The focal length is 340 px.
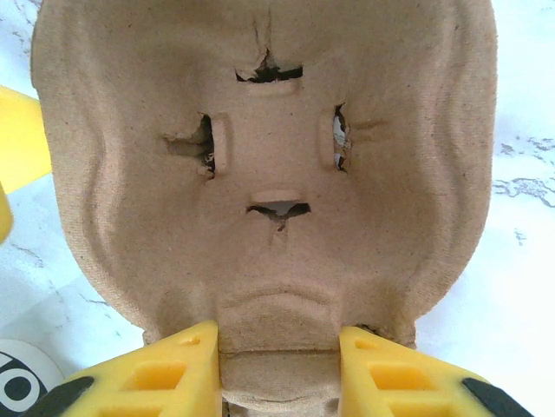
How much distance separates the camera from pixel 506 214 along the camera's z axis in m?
0.14

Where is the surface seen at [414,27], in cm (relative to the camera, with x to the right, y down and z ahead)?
(3.3, -4.4, 8.0)

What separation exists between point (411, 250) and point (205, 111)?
7.9cm

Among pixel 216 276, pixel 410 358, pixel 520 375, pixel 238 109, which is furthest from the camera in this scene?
pixel 520 375

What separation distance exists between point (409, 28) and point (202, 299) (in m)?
0.09

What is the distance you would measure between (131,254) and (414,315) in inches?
2.92

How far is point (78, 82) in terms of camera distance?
79mm

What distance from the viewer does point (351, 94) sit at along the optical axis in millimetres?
109

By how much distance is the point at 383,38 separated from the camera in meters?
0.09

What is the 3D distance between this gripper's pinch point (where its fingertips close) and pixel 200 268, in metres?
0.03

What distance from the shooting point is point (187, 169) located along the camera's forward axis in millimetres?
111

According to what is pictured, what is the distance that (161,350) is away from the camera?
7.5 cm

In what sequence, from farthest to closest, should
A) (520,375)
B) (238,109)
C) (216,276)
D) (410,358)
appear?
(520,375) → (238,109) → (216,276) → (410,358)

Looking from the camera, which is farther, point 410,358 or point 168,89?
point 168,89

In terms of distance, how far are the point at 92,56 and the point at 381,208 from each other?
0.278ft

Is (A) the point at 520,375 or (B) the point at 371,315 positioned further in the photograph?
(A) the point at 520,375

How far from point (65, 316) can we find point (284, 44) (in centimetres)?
16.1

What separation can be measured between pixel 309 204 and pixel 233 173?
2.9cm

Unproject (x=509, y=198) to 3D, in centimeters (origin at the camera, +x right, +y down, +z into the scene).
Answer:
(9.3, -0.5, 13.5)

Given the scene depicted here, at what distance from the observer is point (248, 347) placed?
0.09 m

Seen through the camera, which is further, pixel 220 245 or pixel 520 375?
pixel 520 375

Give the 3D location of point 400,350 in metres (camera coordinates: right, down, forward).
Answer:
(0.027, 0.031, 0.075)

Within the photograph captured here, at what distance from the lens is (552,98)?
0.13 metres

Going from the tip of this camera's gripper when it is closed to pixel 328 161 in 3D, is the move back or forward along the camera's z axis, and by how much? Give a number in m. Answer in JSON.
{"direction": "forward", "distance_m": 0.028}

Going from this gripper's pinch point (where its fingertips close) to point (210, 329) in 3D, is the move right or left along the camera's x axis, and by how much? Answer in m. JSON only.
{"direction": "left", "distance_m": 0.017}

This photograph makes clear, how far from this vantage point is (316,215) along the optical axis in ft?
0.37

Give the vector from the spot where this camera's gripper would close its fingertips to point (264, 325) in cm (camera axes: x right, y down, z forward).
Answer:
(-0.4, -0.8, -0.9)
